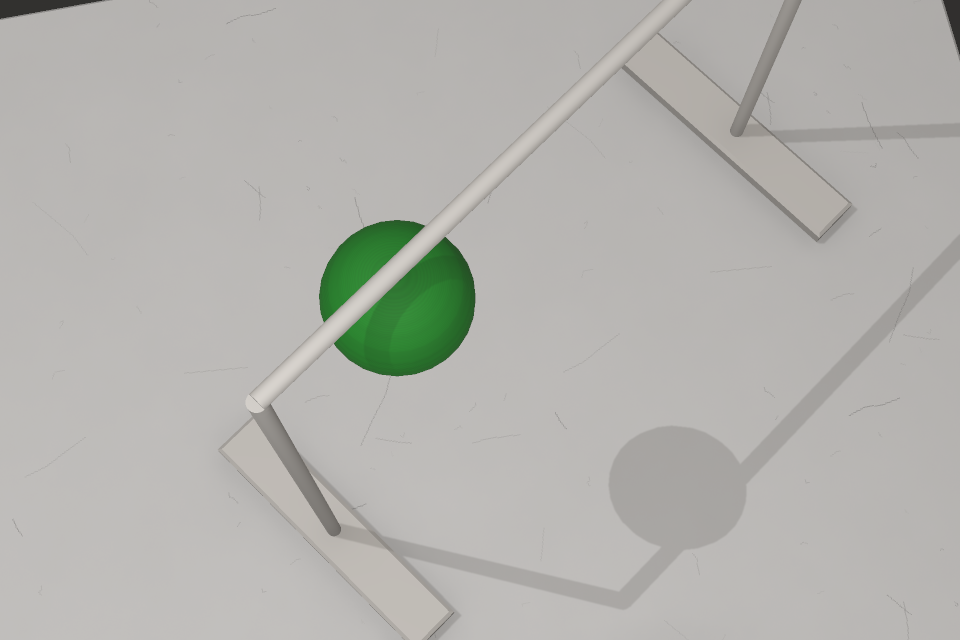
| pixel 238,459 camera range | 900 millimetres |
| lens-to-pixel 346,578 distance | 884 millimetres |
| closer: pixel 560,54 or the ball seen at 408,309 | the ball seen at 408,309 |
